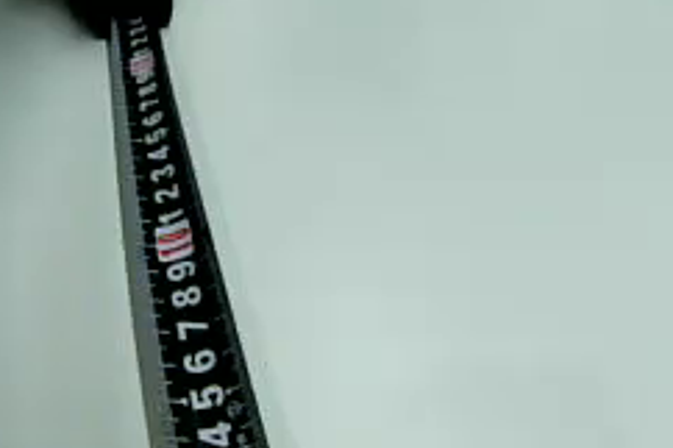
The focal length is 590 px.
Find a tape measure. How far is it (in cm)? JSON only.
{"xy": [207, 435], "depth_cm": 13.5}
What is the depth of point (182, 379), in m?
0.15
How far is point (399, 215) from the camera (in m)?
0.19
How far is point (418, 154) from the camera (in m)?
0.20
